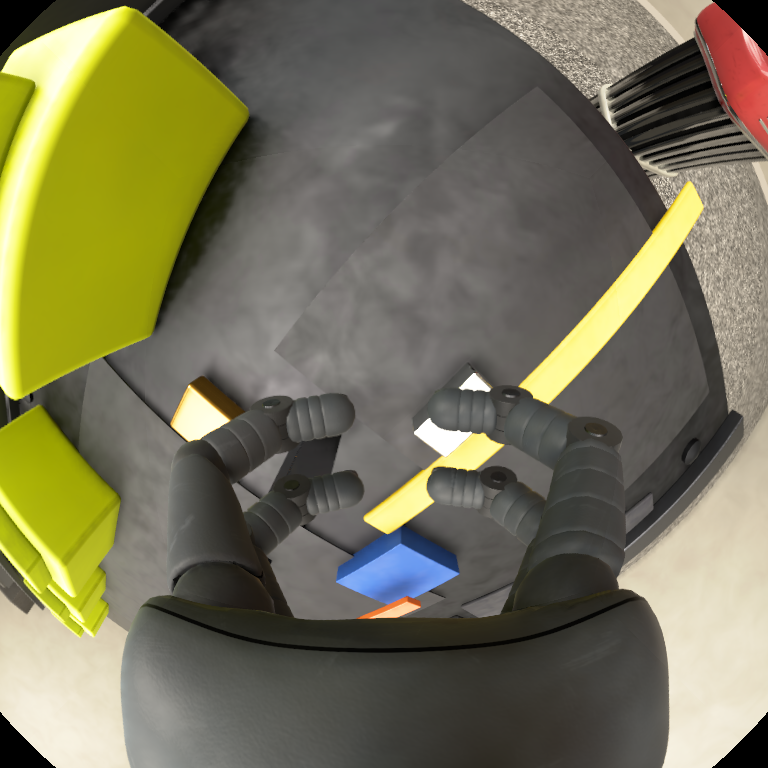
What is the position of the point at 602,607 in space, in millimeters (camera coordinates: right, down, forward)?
(27, 28, 24)

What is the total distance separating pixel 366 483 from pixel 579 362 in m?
0.304

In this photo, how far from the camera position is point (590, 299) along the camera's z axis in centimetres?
28.0

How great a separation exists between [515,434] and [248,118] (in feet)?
1.259

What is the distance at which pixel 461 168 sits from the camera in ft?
0.783

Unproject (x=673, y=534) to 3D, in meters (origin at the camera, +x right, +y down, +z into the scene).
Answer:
(2.775, 1.443, 1.705)

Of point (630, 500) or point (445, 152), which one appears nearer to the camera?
point (445, 152)

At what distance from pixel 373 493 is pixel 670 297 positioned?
494mm

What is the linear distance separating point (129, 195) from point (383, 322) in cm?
26.8

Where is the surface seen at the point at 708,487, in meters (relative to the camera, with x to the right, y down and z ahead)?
(3.087, 0.985, 1.573)

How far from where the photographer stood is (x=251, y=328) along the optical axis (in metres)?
0.309

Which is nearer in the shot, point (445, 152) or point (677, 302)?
point (445, 152)

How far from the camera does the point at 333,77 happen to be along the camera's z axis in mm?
204

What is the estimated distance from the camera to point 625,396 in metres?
0.323

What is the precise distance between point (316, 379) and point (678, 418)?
0.567 meters

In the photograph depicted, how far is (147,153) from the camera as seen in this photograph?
13.7 centimetres

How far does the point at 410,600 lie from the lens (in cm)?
36.2

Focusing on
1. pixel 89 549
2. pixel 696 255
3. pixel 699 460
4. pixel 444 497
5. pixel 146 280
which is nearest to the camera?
pixel 444 497

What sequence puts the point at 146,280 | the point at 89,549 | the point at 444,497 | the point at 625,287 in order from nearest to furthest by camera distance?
the point at 444,497, the point at 146,280, the point at 625,287, the point at 89,549

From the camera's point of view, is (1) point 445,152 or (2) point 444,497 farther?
(1) point 445,152

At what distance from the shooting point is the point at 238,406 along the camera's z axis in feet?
1.111

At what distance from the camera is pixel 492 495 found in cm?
10.8

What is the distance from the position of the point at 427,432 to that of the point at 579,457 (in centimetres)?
24.7
